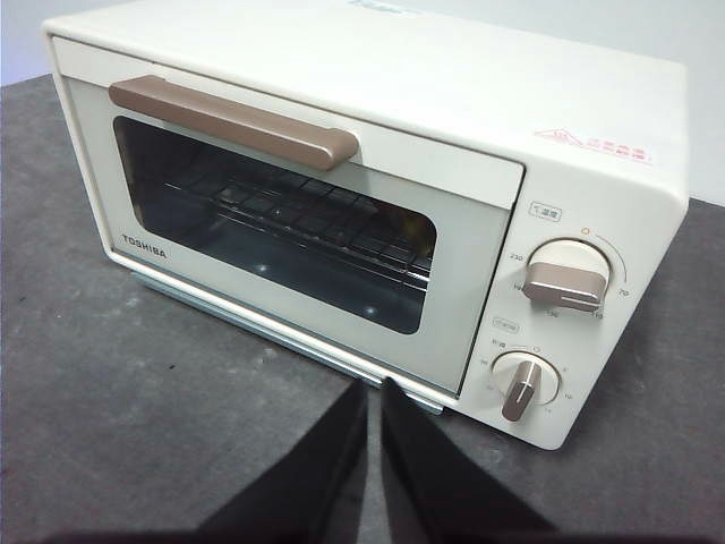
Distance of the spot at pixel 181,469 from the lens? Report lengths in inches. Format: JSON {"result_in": 12.1}
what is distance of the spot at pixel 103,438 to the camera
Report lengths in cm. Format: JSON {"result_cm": 32.0}
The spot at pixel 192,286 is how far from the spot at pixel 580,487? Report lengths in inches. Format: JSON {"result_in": 11.9}
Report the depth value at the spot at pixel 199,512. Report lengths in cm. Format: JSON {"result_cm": 29.0}
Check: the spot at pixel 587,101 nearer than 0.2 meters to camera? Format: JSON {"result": false}
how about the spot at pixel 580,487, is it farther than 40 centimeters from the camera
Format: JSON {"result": false}
